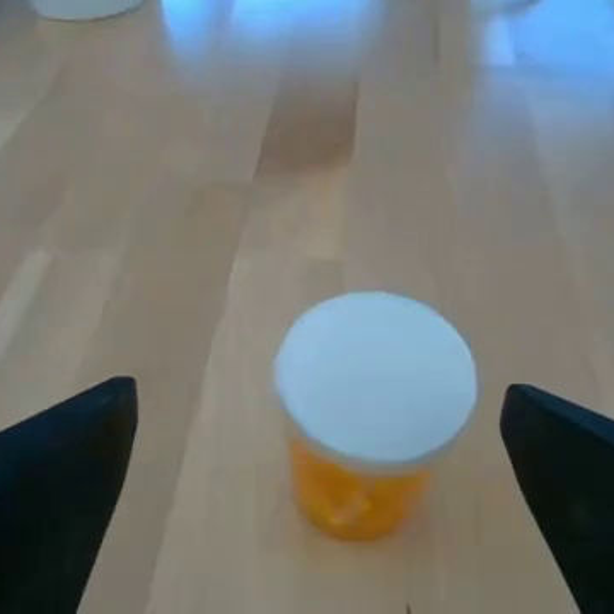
Can you tell whether the wide white cap near 374,364 is broader than 5.5 centimetres? (yes/no)
Answer:
No
What distance separates the wide white cap near 374,364 from the camera? A rough figure will do.
Answer:
About 13 centimetres
